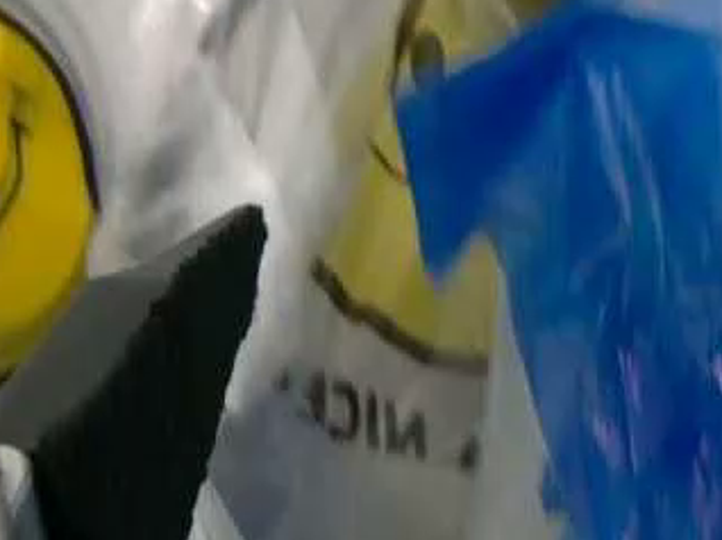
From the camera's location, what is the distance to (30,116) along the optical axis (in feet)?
1.131

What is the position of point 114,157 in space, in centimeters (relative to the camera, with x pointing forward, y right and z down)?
(37.7, -11.6, -4.1)

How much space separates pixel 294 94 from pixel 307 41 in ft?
0.047

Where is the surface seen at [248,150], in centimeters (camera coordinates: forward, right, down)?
(22.1, -3.1, -2.6)

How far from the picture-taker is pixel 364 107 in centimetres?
23.3

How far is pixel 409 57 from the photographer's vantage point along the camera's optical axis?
23.9 centimetres

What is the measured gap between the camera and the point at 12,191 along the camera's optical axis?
31.7 centimetres

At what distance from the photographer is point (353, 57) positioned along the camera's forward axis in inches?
9.25

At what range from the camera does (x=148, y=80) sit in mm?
403

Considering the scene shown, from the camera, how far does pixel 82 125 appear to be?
14.40 inches

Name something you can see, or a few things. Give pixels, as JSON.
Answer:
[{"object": "garbage bag", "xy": [655, 259]}]

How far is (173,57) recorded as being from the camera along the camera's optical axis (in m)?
0.418
